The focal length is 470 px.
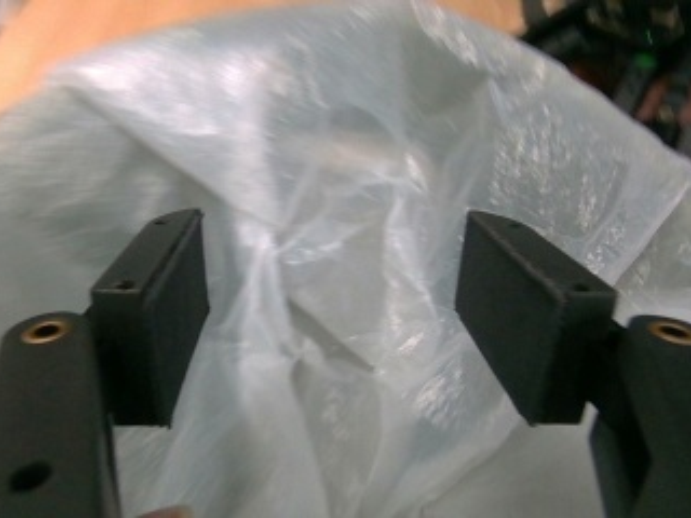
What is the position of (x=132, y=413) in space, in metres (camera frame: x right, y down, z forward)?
(-0.036, 0.026, 0.077)

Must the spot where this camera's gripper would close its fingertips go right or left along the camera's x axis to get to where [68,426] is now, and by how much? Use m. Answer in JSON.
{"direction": "left", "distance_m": 0.028}

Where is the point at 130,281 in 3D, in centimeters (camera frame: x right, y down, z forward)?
(-3.5, 0.4, 7.4)

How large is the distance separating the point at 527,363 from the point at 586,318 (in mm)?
14

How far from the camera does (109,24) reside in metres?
0.45

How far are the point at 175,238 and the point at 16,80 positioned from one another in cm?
46.4

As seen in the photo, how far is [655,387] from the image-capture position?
0.07 m

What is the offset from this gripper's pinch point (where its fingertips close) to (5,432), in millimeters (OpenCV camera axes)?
(-35, 25, -57)

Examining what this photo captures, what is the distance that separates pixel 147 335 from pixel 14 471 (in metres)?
0.03

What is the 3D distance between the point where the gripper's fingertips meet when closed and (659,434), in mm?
69

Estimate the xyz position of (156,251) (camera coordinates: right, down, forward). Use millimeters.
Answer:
(-35, -1, 85)

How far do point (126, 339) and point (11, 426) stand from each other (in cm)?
2.2

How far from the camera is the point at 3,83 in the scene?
42.0 centimetres

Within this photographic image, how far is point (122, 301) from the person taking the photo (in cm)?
7.1

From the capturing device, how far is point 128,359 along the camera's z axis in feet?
0.24

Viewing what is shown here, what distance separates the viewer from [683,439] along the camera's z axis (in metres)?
0.06

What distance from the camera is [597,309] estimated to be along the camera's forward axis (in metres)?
0.08

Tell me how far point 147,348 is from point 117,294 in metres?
0.01

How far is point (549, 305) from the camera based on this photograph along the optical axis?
0.08 metres

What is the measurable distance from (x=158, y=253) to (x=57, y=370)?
0.03 metres

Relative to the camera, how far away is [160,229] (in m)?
0.10
